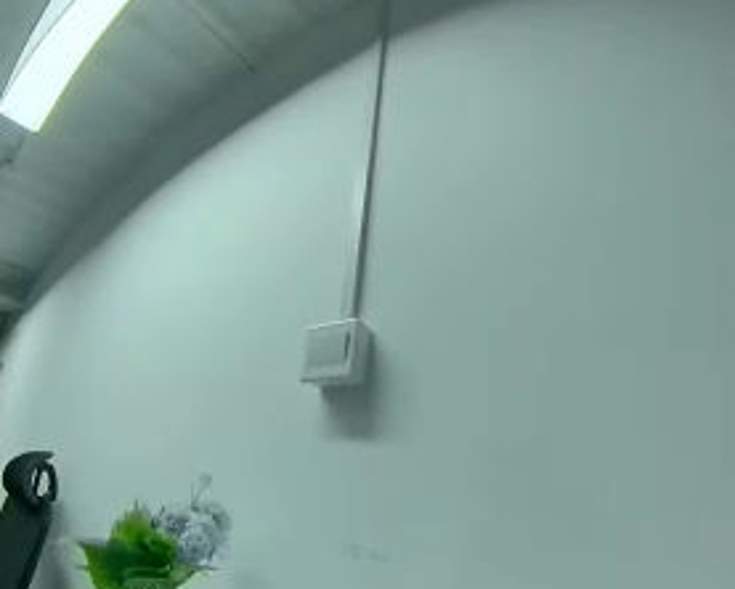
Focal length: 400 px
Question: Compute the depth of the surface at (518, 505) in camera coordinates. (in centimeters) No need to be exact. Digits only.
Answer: 36

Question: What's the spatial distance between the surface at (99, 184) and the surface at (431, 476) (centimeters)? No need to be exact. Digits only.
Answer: 272

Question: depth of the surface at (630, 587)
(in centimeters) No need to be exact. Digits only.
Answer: 27

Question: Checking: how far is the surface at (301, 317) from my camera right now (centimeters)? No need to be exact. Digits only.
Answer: 70

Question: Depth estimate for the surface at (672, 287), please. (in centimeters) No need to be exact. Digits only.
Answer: 40

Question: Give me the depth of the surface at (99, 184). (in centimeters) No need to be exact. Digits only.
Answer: 231

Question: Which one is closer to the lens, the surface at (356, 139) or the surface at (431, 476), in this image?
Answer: surface at (431, 476)

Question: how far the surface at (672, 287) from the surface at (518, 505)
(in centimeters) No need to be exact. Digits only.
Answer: 30

